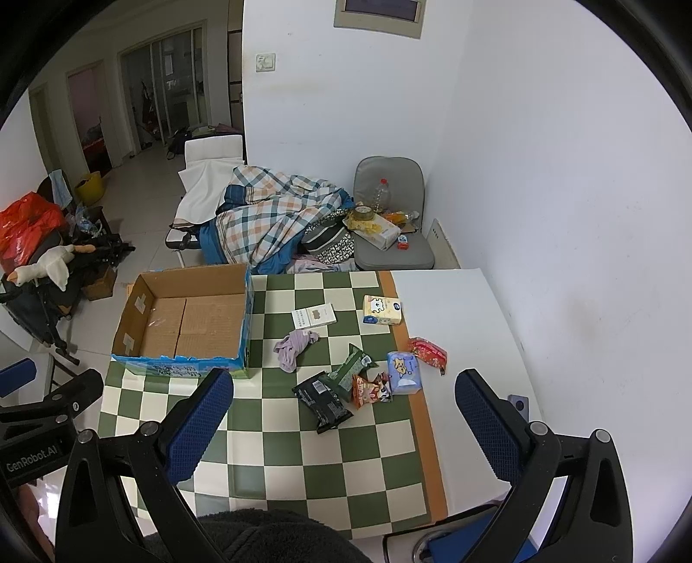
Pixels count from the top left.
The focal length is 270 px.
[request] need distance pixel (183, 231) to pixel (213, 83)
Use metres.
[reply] 3.10
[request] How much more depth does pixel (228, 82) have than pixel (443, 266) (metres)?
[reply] 1.36
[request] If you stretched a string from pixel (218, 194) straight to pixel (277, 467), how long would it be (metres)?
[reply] 1.29
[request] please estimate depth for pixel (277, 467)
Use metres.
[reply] 0.44
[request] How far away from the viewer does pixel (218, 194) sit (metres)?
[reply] 1.23
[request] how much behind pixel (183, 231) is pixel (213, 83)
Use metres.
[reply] 1.30
